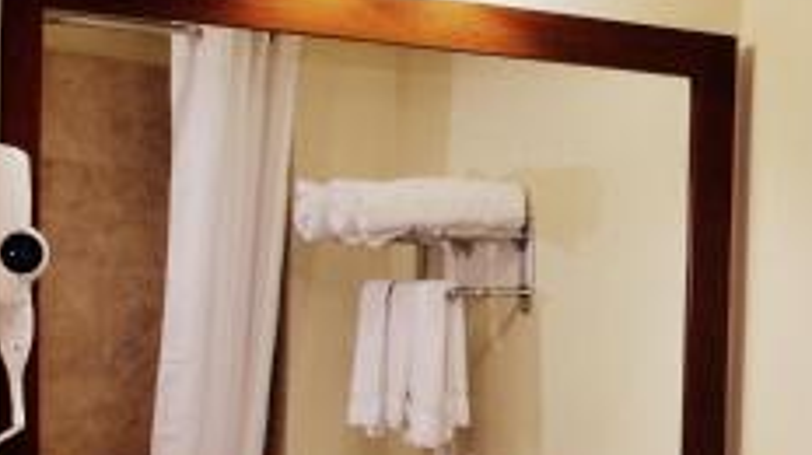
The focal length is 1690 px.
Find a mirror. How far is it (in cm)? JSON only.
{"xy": [358, 306], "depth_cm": 221.4}
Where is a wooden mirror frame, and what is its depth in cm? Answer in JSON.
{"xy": [418, 33], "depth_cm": 221.6}
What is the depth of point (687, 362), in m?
2.44
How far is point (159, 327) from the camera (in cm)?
208.8
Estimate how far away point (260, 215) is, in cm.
214.1
